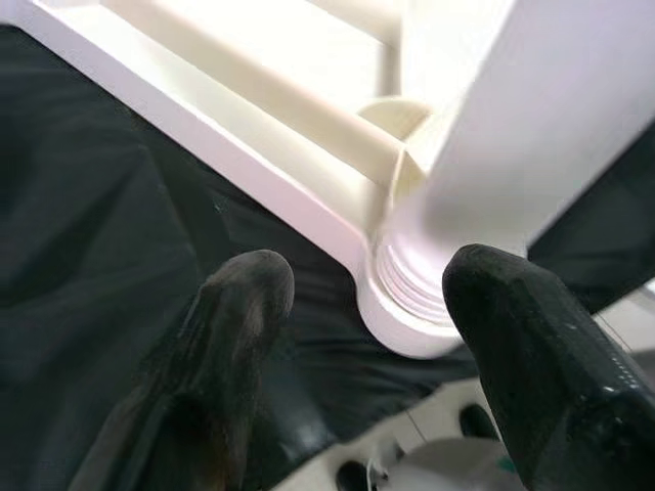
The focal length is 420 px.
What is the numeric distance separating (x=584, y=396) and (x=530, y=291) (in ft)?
0.057

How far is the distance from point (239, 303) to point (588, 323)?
0.056 meters

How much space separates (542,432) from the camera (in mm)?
62

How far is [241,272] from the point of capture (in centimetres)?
8.7

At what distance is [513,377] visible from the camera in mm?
67

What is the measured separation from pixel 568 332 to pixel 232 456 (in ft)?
0.185

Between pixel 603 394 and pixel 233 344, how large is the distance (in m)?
0.056

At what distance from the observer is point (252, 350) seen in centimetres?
7.4

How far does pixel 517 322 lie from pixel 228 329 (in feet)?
0.158

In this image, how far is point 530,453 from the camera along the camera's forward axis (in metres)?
0.067

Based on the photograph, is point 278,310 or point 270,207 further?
point 270,207

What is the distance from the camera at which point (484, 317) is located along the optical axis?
0.259ft

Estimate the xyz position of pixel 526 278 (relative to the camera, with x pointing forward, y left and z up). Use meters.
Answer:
(0.072, -0.034, -0.006)

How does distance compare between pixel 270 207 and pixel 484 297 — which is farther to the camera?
pixel 270 207

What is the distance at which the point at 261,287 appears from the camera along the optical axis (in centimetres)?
8.1

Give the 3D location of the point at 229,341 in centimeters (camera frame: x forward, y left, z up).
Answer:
(7.0, 1.7, -1.6)

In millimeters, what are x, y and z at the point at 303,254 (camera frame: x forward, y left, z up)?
(208, 13, -4)

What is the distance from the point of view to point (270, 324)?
8.6 cm

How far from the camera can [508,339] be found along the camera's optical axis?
7.0 cm

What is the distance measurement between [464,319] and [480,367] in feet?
0.035
